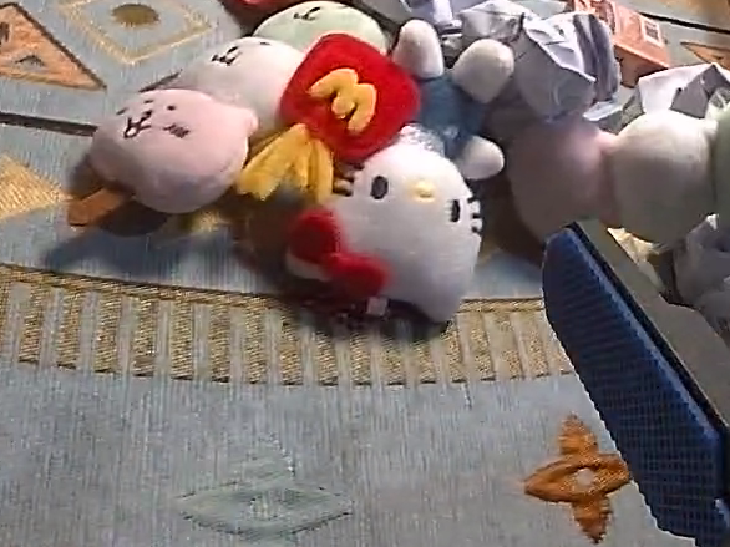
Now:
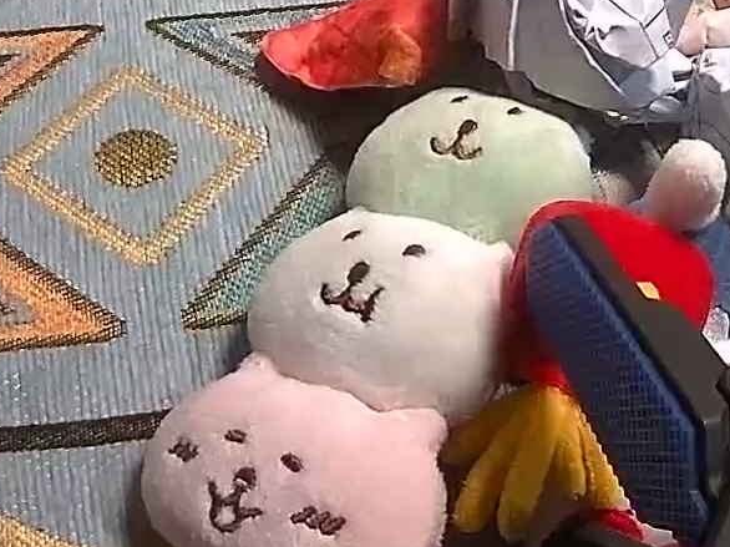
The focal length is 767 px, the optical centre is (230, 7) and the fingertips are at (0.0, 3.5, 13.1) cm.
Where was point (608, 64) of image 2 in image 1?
out of view
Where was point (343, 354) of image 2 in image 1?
[212, 79]
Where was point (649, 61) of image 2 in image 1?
out of view
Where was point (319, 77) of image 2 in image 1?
out of view
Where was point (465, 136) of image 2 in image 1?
[312, 13]
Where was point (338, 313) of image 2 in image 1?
[217, 63]
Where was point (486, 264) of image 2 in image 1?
[295, 58]
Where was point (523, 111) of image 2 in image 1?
[349, 8]
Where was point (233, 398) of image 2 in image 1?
[156, 87]
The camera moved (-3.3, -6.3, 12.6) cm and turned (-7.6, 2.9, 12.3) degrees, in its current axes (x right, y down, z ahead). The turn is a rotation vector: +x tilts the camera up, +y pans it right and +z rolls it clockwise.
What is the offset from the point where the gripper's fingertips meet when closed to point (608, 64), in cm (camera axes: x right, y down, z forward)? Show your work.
In image 1: out of view, so can't triangulate
Depth ≈ 13.8 cm
Right of the camera ≈ 7.5 cm
Down from the camera ≈ 1.1 cm
Offset = (right, down, depth) − fingertips = (7.5, 1.1, 13.8) − (0.0, 3.5, 13.1) = (7.5, -2.4, 0.7) cm
Between the fingers? no
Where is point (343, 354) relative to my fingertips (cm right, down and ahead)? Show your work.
In image 1: (212, 79)
Lens distortion: too large to triangulate
Depth ≈ 11.1 cm
Right of the camera ≈ 1.8 cm
Down from the camera ≈ 5.5 cm
Offset = (right, down, depth) − fingertips = (1.8, 5.5, 11.1) − (0.0, 3.5, 13.1) = (1.8, 2.0, -2.0) cm
Between the fingers? maybe
